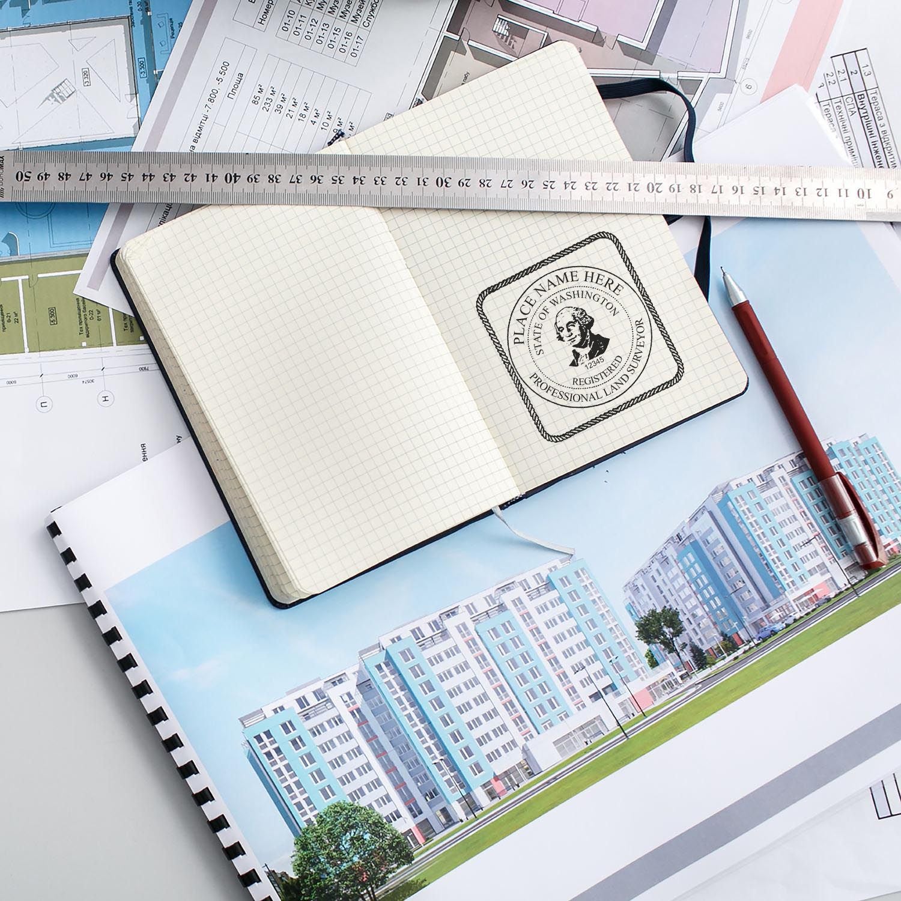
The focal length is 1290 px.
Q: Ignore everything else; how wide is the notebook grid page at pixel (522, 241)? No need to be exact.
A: 111 mm
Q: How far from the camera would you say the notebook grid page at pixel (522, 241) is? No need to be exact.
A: 587 mm
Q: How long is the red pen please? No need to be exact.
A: 157 mm
